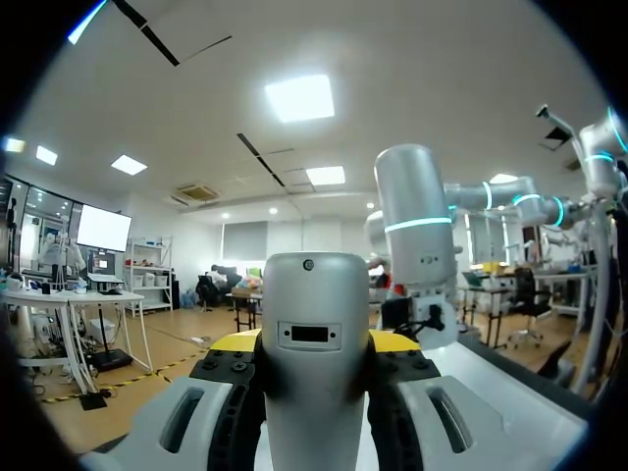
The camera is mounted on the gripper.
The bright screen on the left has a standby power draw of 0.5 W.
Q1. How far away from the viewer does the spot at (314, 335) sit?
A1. roughly 78 mm

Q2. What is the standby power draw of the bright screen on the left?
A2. The standby power draw of the bright screen on the left is 0.5 W.

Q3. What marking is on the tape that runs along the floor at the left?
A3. Yellow and black stripes

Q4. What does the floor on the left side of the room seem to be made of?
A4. Wood or wood-look vinyl

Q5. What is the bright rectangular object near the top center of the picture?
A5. It is a ceiling light panel.

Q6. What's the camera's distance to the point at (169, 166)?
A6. roughly 2563 mm

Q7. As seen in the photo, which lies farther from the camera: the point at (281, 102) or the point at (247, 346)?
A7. the point at (281, 102)

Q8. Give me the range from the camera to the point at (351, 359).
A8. roughly 78 mm

